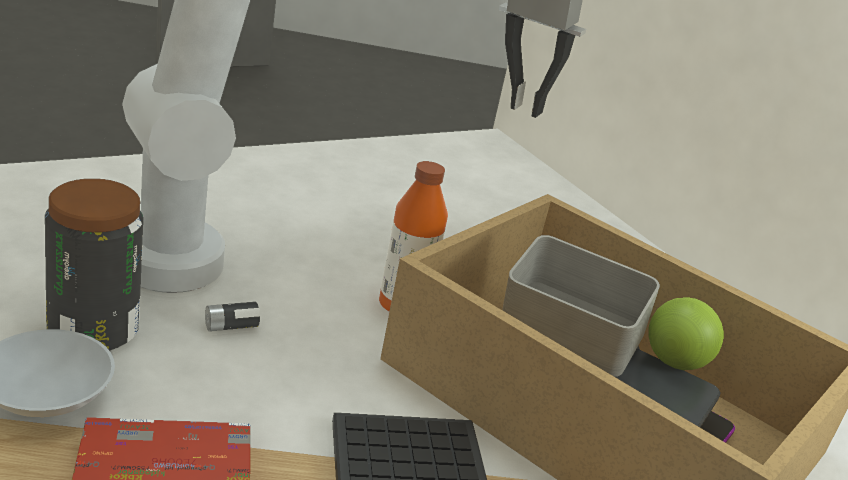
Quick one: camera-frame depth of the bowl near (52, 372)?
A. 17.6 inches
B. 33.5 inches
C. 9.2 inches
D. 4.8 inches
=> B
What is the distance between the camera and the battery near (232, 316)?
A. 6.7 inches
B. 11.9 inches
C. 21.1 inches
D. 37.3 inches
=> D
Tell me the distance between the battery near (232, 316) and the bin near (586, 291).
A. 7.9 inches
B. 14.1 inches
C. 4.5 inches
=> B
